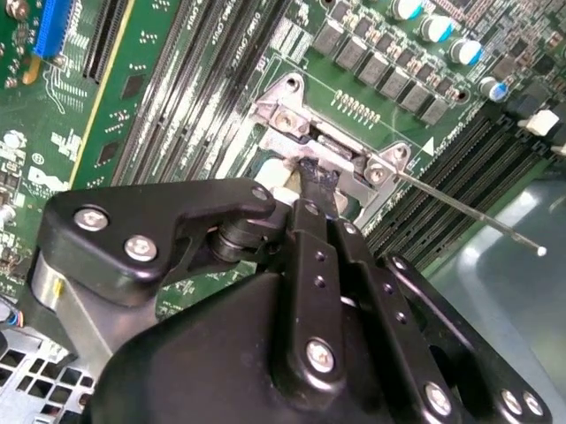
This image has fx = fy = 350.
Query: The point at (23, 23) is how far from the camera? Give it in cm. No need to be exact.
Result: That's 11 centimetres.
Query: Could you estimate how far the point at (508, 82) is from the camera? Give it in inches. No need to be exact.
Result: 5 inches from the camera.
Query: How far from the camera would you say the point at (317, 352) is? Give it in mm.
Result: Roughly 63 millimetres from the viewpoint.
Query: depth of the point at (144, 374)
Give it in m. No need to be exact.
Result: The point at (144, 374) sits about 0.05 metres away.
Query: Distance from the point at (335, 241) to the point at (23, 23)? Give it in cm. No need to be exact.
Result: ~12 centimetres
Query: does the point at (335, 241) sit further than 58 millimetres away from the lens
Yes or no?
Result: Yes.
